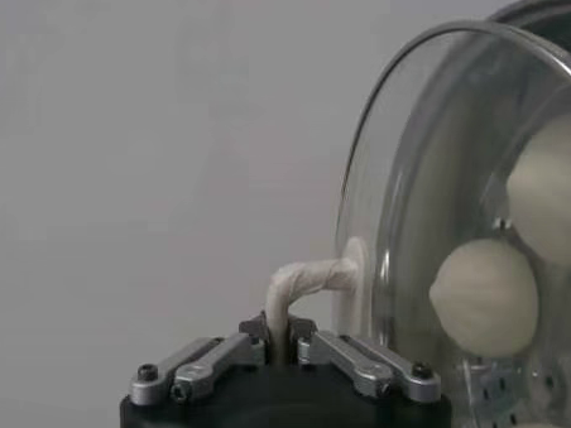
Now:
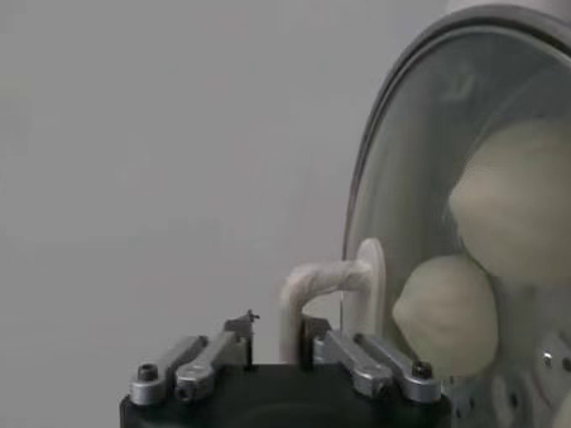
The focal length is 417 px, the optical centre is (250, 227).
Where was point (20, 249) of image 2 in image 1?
[47, 221]
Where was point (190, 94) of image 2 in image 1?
[218, 68]
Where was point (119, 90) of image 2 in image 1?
[147, 63]
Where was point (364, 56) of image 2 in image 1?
[397, 33]
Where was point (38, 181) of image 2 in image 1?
[65, 154]
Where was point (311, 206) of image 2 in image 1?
[337, 186]
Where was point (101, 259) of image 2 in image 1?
[127, 233]
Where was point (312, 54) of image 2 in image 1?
[344, 31]
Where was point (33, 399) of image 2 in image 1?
[58, 368]
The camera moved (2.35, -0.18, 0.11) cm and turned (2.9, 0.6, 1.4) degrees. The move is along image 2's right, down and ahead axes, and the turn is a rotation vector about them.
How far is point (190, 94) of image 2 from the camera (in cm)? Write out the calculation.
In image 1: (218, 68)
Lens distortion: small
Without the rotation = (218, 68) rotated by (-2.9, -0.6, -1.4) degrees = (211, 92)
Parallax in x = 211 - 190 = 21 px
Pixels from centre = 211 - 250 = -39 px
Depth = (focal length * move right - pixels from centre * move ahead) / parallax = (417 * 2.35 - (-39) * 0.11) / 21 = (979.95 - (-4.29)) / 21 = 984.24 / 21 = 46.9 cm
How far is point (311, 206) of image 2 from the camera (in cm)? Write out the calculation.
In image 1: (337, 186)
Lens distortion: small
Without the rotation = (337, 186) rotated by (-2.9, -0.6, -1.4) degrees = (331, 205)
Parallax in x = 331 - 311 = 20 px
Pixels from centre = 331 - 250 = 81 px
Depth = (focal length * move right - pixels from centre * move ahead) / parallax = (417 * 2.35 - 81 * 0.11) / 20 = (979.95 - 8.91) / 20 = 971.04 / 20 = 48.6 cm
